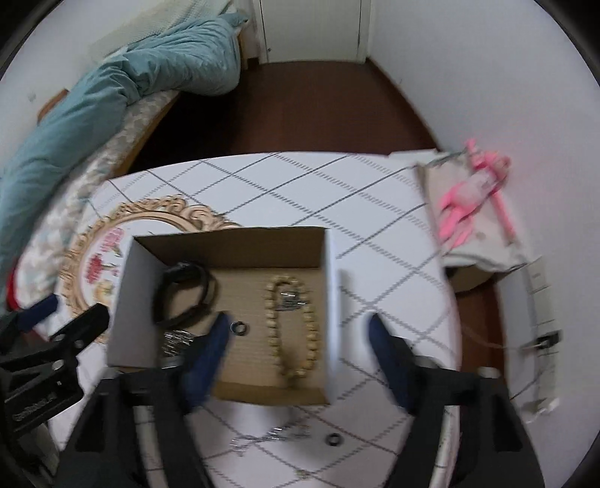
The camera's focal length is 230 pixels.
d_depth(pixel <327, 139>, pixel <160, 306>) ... 0.736 metres
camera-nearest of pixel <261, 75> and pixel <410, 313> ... Pixel <410, 313>
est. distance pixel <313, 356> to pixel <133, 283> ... 0.170 metres
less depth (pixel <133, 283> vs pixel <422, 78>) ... Pixel <133, 283>
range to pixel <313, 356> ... 0.181 metres
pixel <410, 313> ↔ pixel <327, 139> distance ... 0.935 metres
